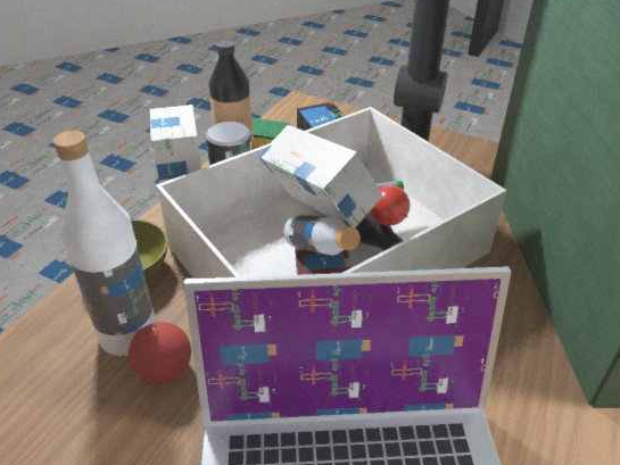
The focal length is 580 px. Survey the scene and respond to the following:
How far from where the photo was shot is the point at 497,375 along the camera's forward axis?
72.9 cm

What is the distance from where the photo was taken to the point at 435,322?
60.5 centimetres

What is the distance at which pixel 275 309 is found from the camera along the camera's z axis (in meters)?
0.585

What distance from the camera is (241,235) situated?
927mm

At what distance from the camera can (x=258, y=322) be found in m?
0.592

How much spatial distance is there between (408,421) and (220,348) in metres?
0.235

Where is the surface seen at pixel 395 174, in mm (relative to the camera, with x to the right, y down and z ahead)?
(150, -102, 1018)

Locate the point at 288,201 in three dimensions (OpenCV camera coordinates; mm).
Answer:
(-37, -53, 995)

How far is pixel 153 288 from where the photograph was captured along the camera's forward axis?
844 millimetres

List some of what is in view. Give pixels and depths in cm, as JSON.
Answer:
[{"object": "laptop", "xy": [350, 417], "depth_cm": 66.9}, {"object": "box", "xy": [322, 175], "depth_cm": 74.4}, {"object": "bottle", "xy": [101, 250], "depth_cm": 63.9}]

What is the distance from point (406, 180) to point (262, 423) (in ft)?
1.651

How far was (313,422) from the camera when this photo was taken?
667 millimetres

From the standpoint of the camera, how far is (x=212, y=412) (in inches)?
25.65

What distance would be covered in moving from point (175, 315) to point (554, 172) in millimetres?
550
